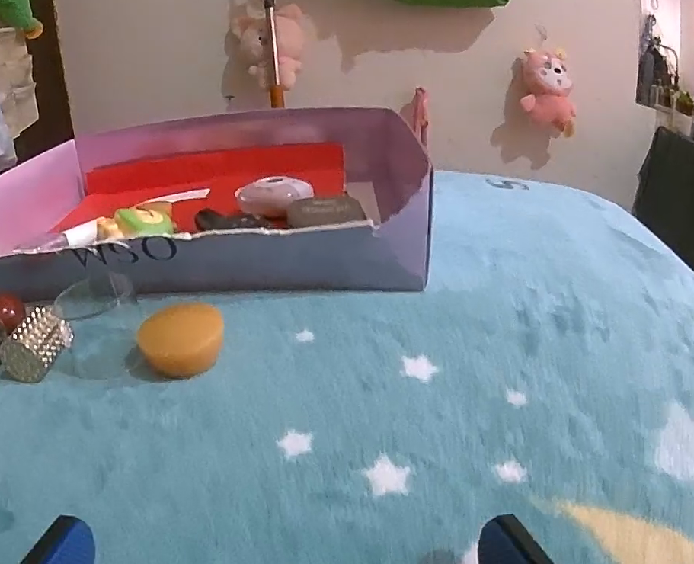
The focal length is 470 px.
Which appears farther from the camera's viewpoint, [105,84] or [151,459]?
[105,84]

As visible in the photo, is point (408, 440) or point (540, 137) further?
point (540, 137)

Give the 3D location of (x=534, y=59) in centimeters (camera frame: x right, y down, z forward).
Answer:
(52.4, -63.5, 112.0)

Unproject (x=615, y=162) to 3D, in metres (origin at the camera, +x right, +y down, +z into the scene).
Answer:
(0.855, -0.422, 1.290)

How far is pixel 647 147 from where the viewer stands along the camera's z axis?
1253mm

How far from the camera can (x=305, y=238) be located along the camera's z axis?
220mm

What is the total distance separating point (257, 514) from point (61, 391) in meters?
0.112

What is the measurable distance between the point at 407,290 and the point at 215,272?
0.099m

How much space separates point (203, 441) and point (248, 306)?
9.1cm

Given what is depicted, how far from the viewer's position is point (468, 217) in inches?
13.62

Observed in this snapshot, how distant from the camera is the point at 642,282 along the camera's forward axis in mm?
271

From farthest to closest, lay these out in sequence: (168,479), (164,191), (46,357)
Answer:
(164,191)
(46,357)
(168,479)

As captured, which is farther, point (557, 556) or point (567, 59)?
point (567, 59)

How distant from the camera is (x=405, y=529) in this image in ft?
0.397

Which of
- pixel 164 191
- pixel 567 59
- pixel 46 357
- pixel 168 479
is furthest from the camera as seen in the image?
pixel 567 59

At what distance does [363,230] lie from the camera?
21.8cm

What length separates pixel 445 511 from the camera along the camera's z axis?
127 millimetres

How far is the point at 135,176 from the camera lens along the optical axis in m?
0.412

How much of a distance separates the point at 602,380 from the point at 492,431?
0.068 meters

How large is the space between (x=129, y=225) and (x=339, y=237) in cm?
12.8

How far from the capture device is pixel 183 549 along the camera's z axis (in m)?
0.111

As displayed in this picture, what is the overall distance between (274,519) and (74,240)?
262 millimetres

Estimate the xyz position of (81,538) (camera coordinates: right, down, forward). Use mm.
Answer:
(-61, 57, 83)
